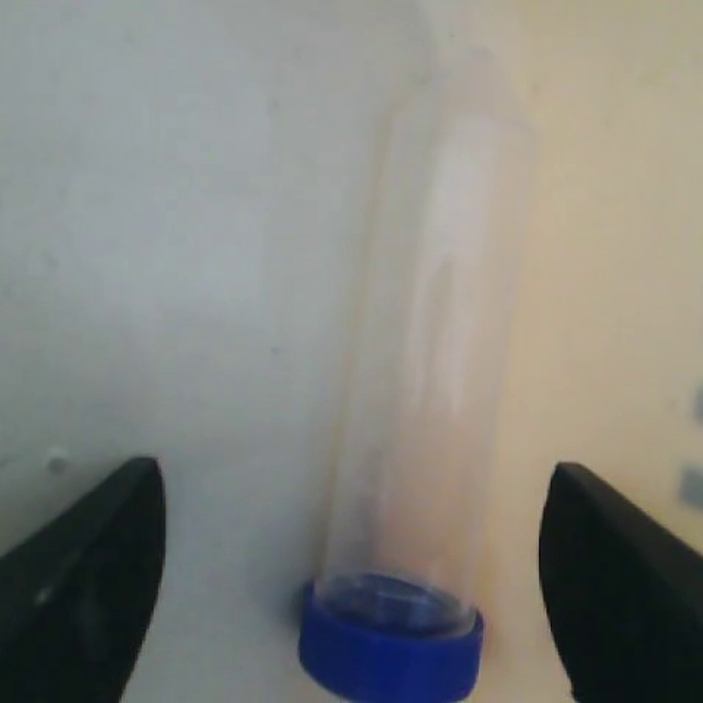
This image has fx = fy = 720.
How far is the blue cap from my fingertips, in cm? Answer: 2
